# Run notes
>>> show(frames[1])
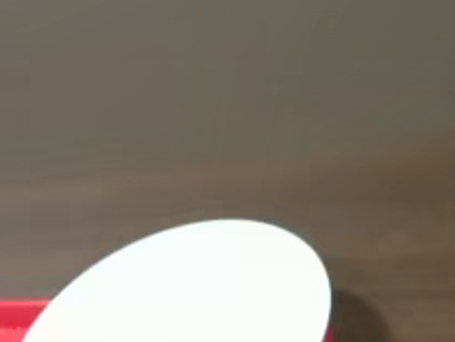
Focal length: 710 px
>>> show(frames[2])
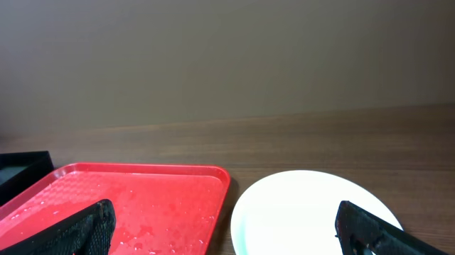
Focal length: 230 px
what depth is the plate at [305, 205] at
about 12.4 inches
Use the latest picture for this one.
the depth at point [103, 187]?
about 17.3 inches
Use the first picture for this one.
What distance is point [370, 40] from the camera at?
about 22.7 inches
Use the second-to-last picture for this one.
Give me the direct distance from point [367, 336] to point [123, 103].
about 14.4 inches
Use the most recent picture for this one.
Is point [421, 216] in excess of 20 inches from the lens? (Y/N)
N
